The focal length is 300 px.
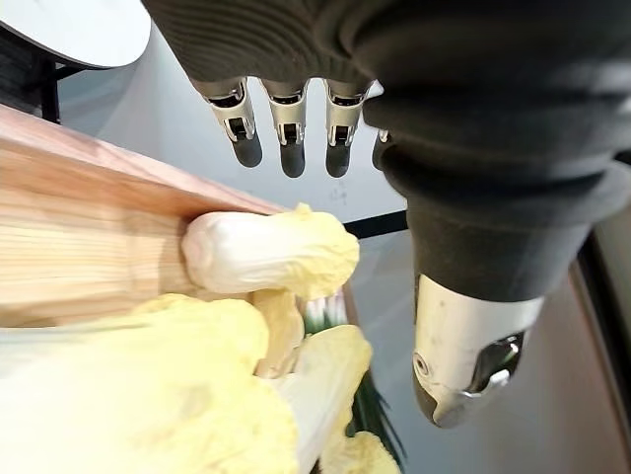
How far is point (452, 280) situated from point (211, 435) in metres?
0.097

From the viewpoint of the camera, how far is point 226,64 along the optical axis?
8.3cm

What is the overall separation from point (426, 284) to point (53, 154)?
0.134 m

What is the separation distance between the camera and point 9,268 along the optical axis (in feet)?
0.364

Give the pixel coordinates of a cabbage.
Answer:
(267, 252)

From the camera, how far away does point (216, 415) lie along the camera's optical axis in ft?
0.354

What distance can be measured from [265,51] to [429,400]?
114 millimetres

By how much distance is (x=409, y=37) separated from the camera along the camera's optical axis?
4.8cm

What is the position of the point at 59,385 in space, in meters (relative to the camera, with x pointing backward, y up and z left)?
(-0.084, -0.039, 0.075)

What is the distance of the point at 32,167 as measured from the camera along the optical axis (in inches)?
4.23

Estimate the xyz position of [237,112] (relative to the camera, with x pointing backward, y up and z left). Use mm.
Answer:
(-136, 61, 39)

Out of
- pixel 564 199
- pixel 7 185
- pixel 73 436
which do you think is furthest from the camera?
pixel 7 185

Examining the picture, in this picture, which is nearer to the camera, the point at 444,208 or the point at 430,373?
the point at 444,208

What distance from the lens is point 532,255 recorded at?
0.204 feet

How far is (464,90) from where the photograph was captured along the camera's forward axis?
0.048 metres

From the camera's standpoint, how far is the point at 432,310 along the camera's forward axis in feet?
0.266

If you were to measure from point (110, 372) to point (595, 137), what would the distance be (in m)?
0.134

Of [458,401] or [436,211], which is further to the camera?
[458,401]
